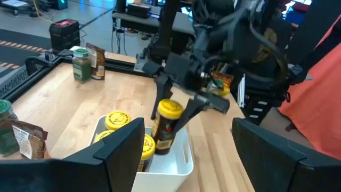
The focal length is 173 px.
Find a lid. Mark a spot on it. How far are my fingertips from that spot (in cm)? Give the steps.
Where the fingertips would meet: at (188, 127), depth: about 11.0 cm
Lid: at (170, 109), depth: about 30.8 cm
Ahead = object depth - fingertip depth = 30.8 - 11.0 = 19.8 cm
Right of the fingertips: about -1.2 cm
Down from the fingertips: about 0.1 cm
Total distance = sqrt(ahead^2 + right^2 + down^2) = sqrt(19.8^2 + (-1.2)^2 + 0.1^2) = 19.8 cm
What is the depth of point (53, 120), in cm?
43.5
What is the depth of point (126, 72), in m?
0.710
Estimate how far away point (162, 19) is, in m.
0.580
